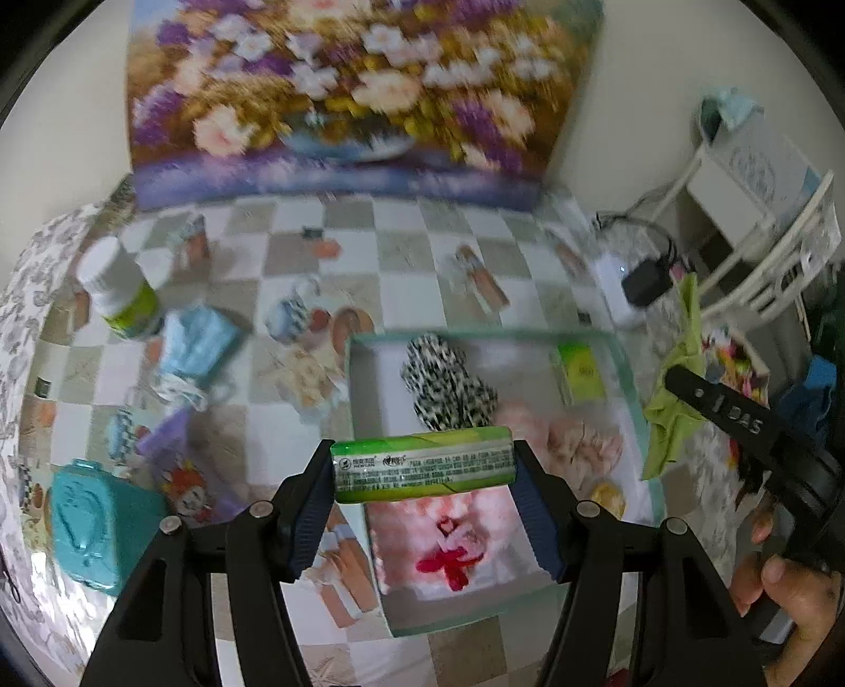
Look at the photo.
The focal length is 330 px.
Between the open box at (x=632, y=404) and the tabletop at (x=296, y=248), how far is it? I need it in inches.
My estimate is 16.3 inches.
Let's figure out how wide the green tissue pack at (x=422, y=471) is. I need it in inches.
About 0.8 inches.
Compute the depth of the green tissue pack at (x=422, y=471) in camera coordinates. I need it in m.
Roughly 0.103 metres from the viewpoint.
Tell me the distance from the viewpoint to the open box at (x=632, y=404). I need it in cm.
It's 30.8 centimetres away.
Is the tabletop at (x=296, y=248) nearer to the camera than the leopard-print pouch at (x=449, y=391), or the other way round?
The leopard-print pouch is closer.
